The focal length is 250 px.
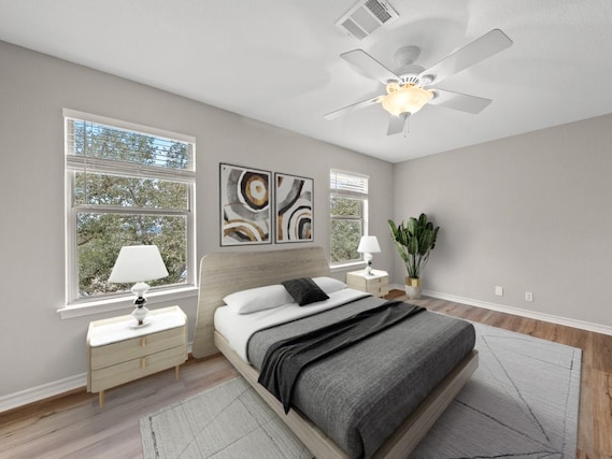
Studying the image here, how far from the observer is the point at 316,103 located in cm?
275

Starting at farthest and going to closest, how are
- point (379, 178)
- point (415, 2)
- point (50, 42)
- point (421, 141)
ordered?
point (379, 178), point (421, 141), point (50, 42), point (415, 2)

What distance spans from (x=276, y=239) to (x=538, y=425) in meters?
2.87

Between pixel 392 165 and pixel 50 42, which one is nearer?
pixel 50 42

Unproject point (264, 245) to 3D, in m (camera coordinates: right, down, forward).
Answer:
(-0.53, 0.21, 3.26)

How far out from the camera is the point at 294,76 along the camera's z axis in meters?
2.27

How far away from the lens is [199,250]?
2.79 m

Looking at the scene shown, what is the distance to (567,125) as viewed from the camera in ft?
10.3

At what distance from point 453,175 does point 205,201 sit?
13.1ft

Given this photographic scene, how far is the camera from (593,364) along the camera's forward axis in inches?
89.7

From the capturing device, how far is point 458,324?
6.83 feet

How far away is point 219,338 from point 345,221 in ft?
8.81

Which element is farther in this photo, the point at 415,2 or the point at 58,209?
the point at 58,209

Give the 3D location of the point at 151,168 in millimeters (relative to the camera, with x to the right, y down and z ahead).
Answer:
(-1496, -596, 2517)

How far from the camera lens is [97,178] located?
232 cm

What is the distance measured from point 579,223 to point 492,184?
3.75 feet

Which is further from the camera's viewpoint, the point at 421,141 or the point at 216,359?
the point at 421,141

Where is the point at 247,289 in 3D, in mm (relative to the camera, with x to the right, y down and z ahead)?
(-653, 688, 2902)

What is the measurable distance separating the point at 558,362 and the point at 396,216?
3.28m

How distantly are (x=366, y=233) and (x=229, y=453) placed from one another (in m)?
3.74

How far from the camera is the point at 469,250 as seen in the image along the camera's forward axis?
4.11m

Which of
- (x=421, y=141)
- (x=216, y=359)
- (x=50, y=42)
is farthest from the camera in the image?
(x=421, y=141)

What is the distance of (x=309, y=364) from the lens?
5.10 feet
